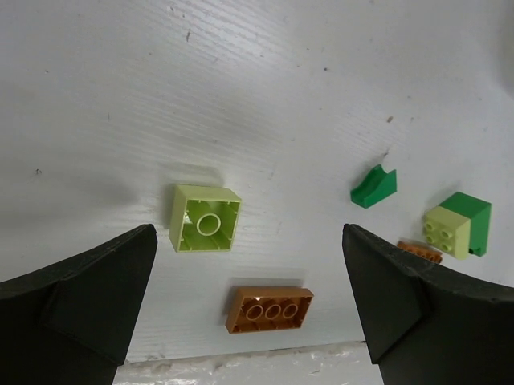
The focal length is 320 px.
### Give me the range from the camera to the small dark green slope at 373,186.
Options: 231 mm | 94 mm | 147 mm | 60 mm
231 mm

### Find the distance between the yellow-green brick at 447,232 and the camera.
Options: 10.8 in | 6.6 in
10.8 in

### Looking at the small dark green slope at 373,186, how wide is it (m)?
0.021 m

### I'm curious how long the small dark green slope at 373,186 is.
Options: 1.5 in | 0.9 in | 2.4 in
1.5 in

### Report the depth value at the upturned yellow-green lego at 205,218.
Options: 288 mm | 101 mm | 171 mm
171 mm

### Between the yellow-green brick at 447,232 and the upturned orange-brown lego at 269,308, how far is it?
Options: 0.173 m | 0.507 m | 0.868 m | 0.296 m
0.173 m

